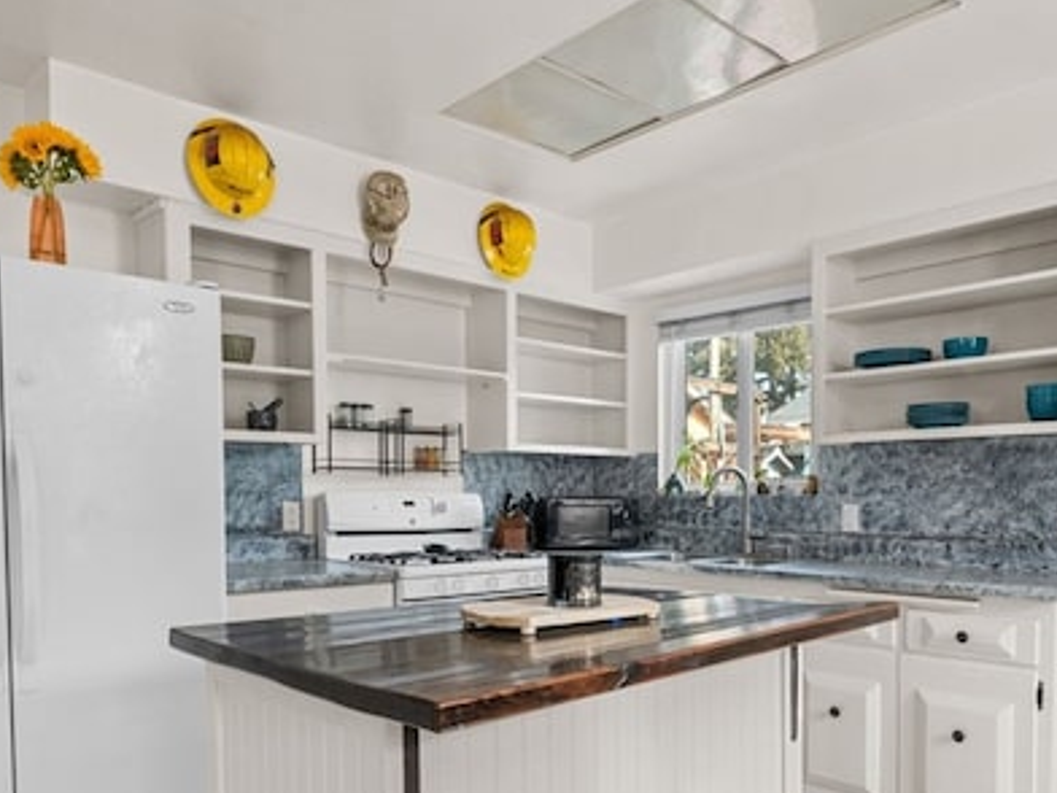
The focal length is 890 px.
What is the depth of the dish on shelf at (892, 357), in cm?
327.5
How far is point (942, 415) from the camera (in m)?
3.170
